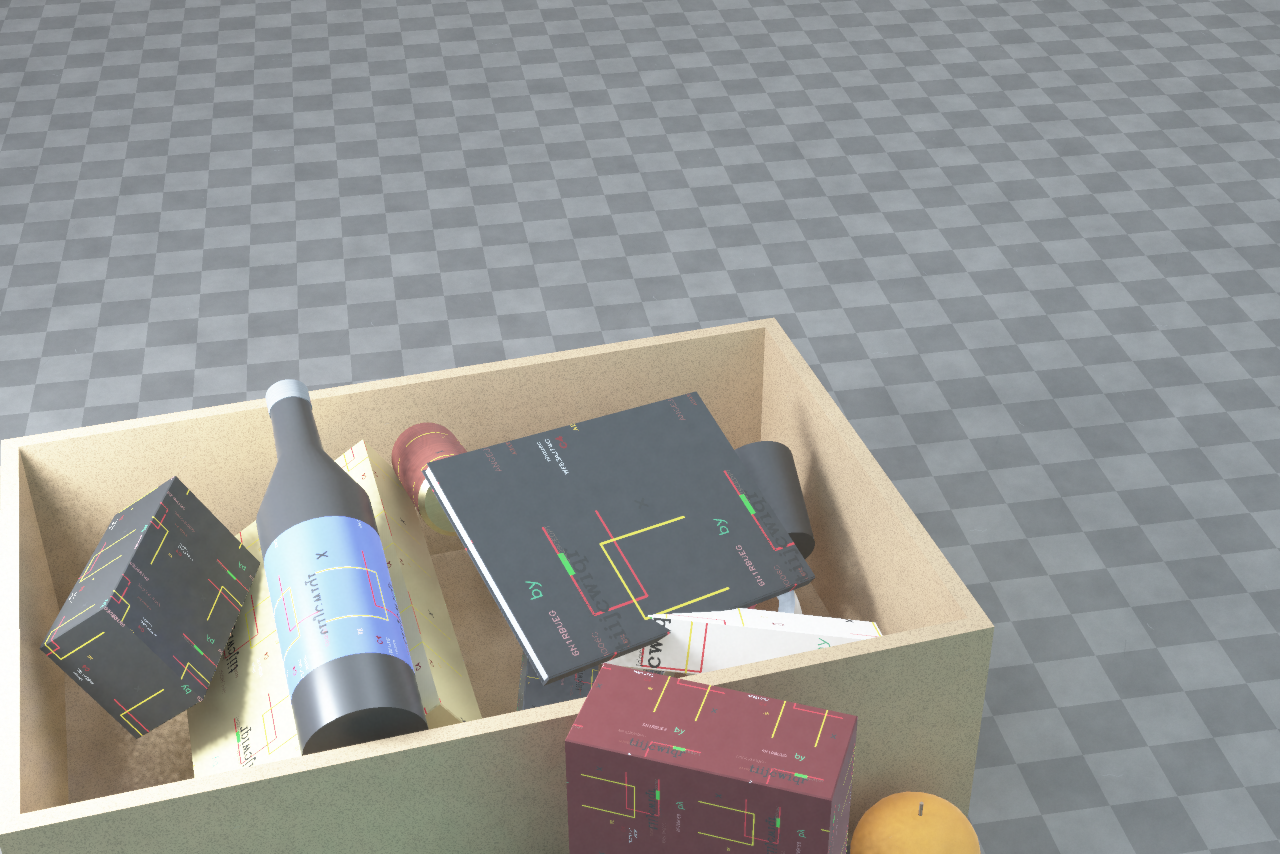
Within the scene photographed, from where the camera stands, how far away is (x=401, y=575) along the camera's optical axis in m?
1.176

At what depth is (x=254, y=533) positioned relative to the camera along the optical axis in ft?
4.302

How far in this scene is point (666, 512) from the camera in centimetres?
121.5

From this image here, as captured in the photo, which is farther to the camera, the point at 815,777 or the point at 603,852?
the point at 603,852

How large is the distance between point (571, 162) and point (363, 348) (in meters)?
0.457

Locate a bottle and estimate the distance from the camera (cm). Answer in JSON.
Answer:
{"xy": [331, 592], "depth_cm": 106.7}

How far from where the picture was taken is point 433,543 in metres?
1.425

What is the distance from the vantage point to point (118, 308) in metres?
1.773

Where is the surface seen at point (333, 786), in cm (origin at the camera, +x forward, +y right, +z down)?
(101.0, -17.7, 20.8)

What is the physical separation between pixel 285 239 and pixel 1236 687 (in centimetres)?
109.4

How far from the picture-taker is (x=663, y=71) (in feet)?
7.461

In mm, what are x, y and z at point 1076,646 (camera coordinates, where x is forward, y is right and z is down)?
(1337, 334, 168)

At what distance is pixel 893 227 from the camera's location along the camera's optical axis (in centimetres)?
190.9

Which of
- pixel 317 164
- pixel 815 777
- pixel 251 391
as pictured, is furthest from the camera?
pixel 317 164

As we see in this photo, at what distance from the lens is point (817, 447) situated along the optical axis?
132.9 centimetres

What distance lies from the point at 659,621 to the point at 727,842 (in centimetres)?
22.4

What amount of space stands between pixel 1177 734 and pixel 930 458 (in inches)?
14.58

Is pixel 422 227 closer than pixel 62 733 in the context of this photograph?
No
